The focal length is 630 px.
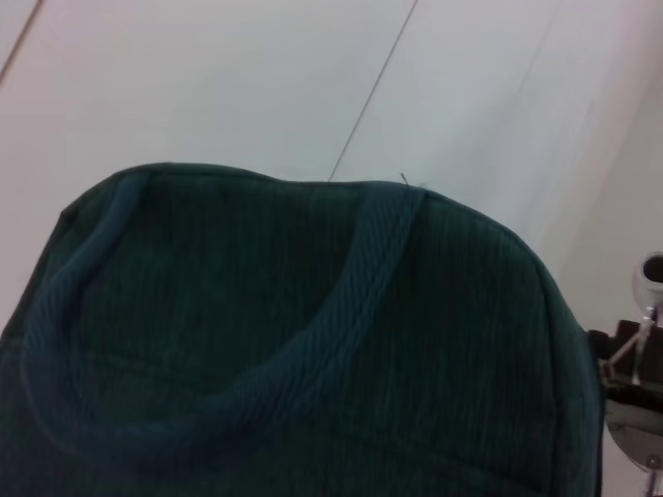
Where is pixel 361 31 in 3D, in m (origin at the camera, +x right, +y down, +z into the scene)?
(0.039, -0.242, 0.695)

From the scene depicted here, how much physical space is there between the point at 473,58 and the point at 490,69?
0.217 ft

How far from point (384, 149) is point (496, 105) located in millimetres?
310

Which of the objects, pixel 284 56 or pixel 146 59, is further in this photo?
pixel 284 56

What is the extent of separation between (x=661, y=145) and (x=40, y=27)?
1710mm

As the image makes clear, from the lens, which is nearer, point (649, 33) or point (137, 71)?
point (137, 71)

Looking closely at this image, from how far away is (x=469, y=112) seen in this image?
3.166ft

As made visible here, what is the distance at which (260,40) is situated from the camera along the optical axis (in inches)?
23.08

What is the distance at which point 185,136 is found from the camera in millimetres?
556

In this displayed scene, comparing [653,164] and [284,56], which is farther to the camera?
[653,164]

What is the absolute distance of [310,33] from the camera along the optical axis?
0.634 m

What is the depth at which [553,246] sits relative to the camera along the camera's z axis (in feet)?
5.230

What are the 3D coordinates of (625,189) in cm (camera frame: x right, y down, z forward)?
(82.1, -16.9, 174.2)

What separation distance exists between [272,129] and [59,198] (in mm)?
232

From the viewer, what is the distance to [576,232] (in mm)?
1718

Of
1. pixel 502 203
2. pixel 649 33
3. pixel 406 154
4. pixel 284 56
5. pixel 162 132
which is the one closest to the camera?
pixel 162 132

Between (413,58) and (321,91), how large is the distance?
0.177 metres

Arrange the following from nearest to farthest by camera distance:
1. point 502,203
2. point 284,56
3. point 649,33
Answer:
point 284,56 → point 502,203 → point 649,33

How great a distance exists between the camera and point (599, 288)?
171.4 centimetres

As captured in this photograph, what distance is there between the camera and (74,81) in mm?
460

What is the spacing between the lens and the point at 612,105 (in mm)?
1544

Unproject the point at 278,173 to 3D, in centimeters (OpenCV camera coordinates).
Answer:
(-5.0, -8.3, 67.0)

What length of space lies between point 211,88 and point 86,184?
141 mm
